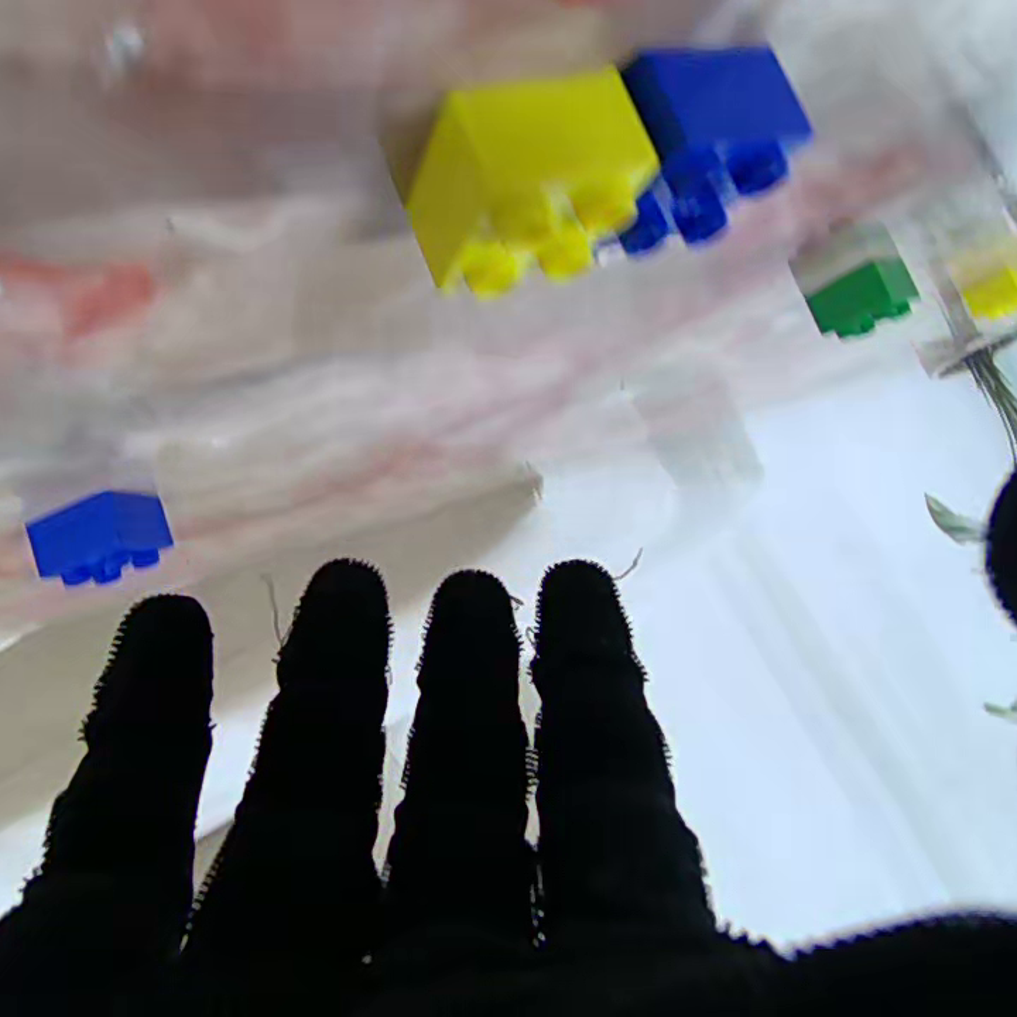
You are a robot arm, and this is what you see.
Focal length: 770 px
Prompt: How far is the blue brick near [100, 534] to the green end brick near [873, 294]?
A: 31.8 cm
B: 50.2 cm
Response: A

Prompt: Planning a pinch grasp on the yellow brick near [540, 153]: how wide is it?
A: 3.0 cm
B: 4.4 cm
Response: B

